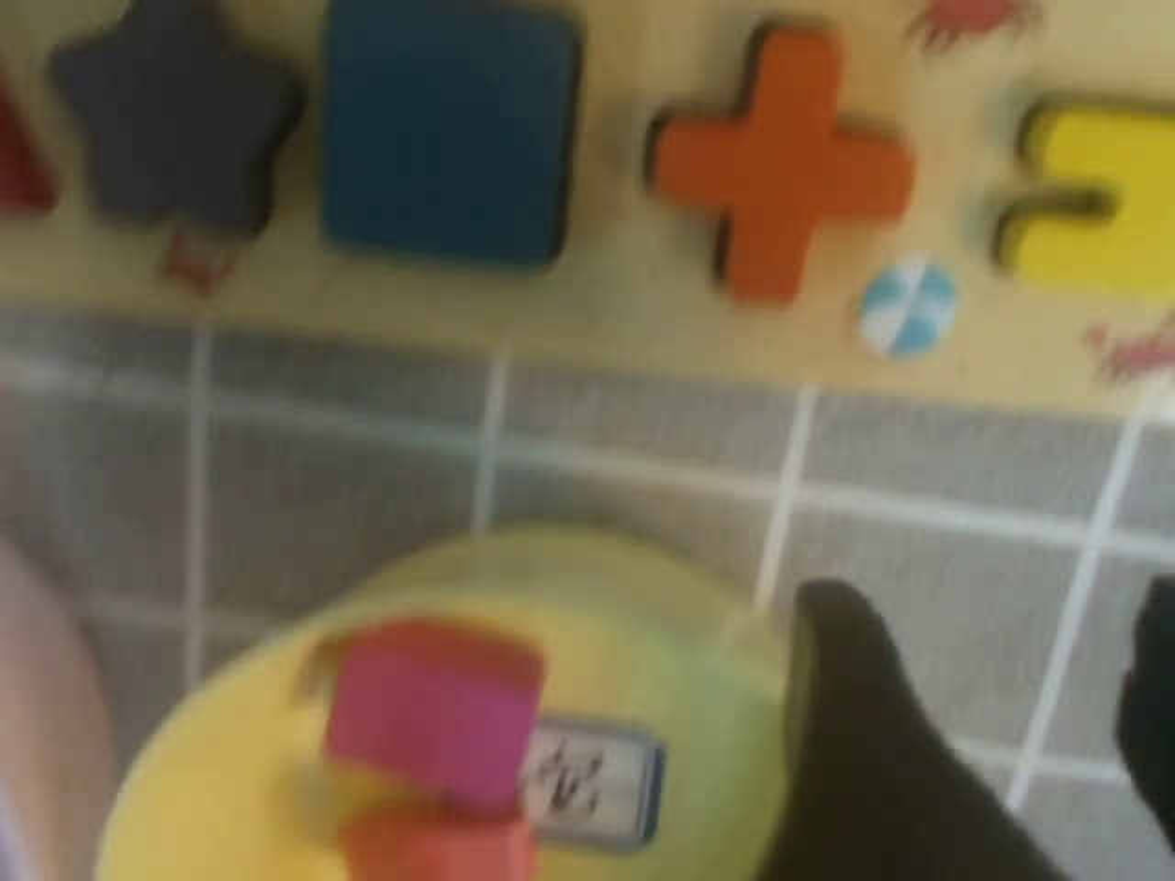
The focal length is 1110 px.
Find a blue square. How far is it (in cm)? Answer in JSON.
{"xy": [448, 131], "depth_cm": 15.5}
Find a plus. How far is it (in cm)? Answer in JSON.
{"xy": [781, 162], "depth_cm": 15.2}
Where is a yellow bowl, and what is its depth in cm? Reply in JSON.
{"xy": [221, 769], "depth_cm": 17.1}
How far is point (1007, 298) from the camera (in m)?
0.16
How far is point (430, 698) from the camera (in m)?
0.18
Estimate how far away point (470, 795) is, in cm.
18.7
